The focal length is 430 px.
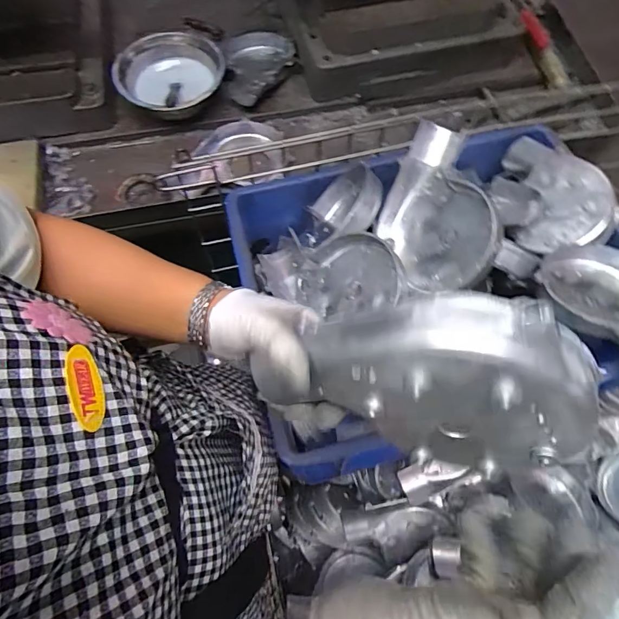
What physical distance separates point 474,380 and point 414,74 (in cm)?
79.8

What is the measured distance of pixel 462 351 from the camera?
0.682 ft

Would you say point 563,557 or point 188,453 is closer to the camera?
point 188,453

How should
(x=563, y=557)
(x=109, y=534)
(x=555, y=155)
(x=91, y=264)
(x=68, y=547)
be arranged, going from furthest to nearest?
(x=563, y=557) → (x=555, y=155) → (x=91, y=264) → (x=109, y=534) → (x=68, y=547)

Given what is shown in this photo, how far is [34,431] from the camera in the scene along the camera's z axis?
20.4 centimetres

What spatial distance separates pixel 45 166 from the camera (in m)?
0.79

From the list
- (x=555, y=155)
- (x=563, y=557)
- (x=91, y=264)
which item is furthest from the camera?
(x=563, y=557)

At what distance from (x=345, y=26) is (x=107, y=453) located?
2.696ft

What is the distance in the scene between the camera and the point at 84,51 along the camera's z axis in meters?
0.80

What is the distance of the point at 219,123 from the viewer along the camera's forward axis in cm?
81.8

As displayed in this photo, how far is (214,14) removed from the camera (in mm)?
1005

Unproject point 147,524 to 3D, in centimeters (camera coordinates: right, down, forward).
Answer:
(-9.6, 12.7, 25.3)

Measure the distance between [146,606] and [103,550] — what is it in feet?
0.12

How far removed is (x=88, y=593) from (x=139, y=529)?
0.149 feet

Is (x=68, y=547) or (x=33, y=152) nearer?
(x=68, y=547)

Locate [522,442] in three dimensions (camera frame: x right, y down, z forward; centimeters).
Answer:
(12.5, 7.8, 25.1)

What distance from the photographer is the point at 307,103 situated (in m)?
0.84

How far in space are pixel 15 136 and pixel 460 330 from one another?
2.881 ft

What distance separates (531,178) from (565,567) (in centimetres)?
64.7

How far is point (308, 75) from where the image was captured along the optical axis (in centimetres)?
81.4

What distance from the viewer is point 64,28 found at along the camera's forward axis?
0.80 metres

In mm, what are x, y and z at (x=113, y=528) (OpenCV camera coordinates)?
(-106, 117, 229)

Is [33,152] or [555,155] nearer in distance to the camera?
[555,155]
